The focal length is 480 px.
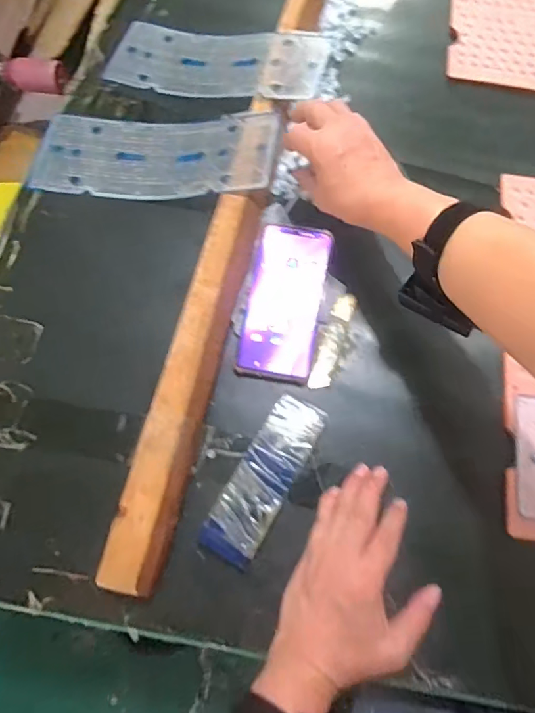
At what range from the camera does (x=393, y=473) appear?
0.454 metres

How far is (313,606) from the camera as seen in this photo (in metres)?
0.398

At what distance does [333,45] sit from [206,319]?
0.405m

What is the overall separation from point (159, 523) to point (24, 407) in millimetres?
176

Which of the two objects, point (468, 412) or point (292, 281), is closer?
point (292, 281)

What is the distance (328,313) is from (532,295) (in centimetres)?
23.7

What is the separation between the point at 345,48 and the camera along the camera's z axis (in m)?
0.573

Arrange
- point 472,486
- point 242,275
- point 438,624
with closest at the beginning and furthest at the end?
point 438,624
point 242,275
point 472,486

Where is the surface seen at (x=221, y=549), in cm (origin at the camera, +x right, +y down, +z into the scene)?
(-3.4, 15.3, 43.1)

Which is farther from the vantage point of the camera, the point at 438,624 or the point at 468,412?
the point at 468,412

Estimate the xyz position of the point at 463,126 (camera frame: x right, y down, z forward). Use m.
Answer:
(0.246, -0.289, 0.548)

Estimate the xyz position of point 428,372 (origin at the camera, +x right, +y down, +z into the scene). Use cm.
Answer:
(19.9, 1.6, 58.1)

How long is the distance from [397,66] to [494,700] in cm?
66.8

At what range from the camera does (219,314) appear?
0.475 meters

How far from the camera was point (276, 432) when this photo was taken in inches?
17.80

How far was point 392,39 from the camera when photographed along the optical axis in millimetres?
578

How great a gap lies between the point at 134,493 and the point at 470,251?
32.5cm

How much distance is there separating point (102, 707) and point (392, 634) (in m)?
0.961

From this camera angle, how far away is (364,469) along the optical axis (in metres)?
0.439

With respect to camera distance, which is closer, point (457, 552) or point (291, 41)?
point (457, 552)

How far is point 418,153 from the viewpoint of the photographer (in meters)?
0.543

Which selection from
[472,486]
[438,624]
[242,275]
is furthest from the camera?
[472,486]

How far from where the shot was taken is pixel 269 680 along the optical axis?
1.271ft
